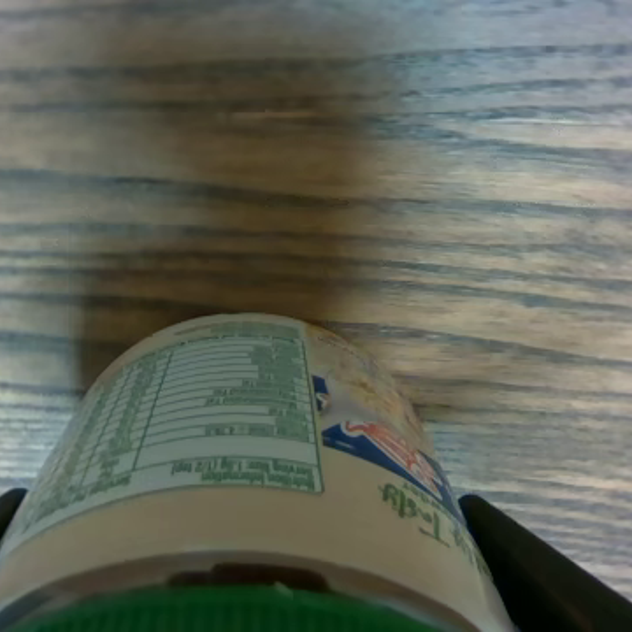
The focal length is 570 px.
How close are the fingertips to the green lid near (x=223, y=603), distance-wise? Answer in a sentence.
=> The green lid near (x=223, y=603) sits 4.4 centimeters from the gripper's fingertips.
